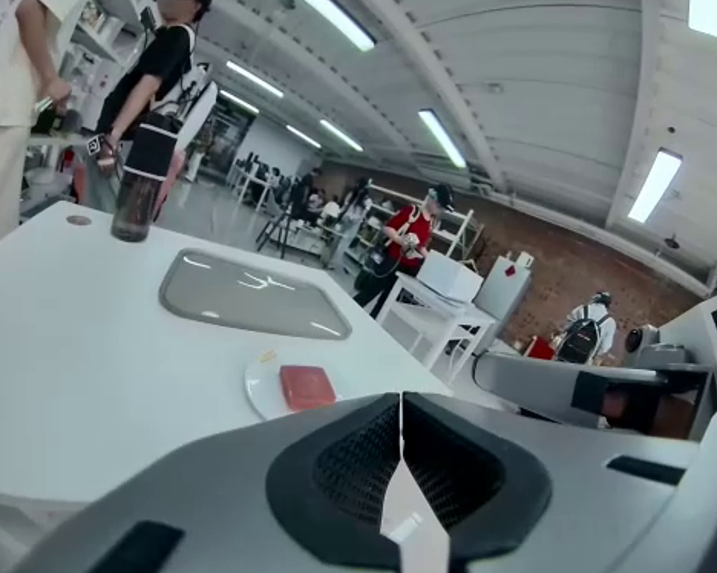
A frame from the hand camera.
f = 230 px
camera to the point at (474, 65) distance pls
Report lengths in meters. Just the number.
1.54

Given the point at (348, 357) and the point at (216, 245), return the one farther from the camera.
point at (216, 245)

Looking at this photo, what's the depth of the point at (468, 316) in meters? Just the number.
1.35

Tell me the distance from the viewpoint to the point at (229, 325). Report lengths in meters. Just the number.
0.35

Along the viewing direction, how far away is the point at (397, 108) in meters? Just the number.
3.12

